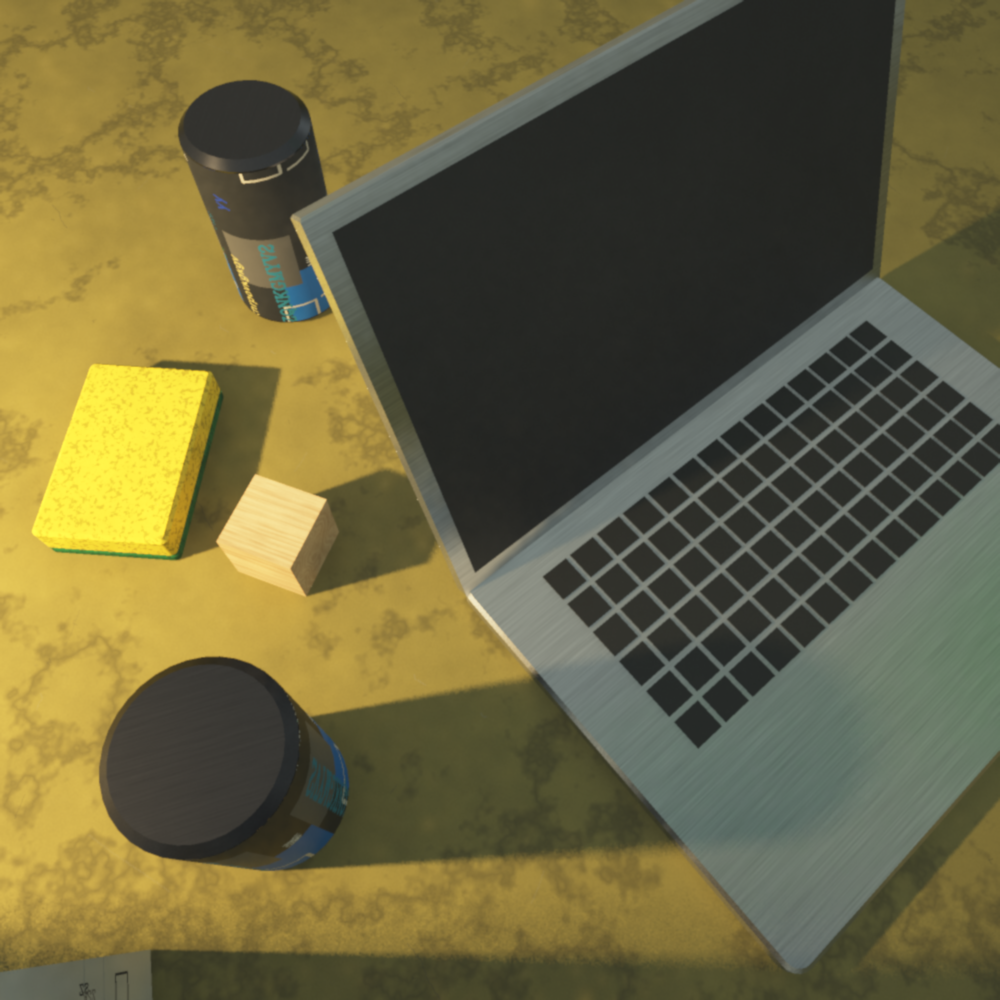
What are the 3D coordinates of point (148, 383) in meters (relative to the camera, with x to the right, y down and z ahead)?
(-0.195, -0.065, 0.447)

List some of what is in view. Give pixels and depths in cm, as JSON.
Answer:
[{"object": "laptop", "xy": [701, 439], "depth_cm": 45.3}, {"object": "block", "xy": [279, 535], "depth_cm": 39.2}]

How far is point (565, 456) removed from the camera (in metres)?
0.406

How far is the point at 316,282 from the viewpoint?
474mm

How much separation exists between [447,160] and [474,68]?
376 mm

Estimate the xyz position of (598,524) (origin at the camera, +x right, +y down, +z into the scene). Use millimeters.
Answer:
(52, 13, 428)

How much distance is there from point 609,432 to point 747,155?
0.147m

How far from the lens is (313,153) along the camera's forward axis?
415mm

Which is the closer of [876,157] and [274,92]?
[274,92]

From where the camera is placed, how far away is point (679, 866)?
36.6 centimetres

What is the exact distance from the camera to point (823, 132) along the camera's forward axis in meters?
0.410

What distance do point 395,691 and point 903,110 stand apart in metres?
0.556

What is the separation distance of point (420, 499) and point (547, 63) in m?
0.419

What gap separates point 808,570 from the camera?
0.418 meters

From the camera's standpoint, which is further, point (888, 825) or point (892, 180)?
point (892, 180)

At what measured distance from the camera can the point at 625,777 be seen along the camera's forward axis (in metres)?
0.372

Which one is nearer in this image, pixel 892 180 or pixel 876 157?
pixel 876 157

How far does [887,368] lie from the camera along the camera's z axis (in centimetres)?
47.7
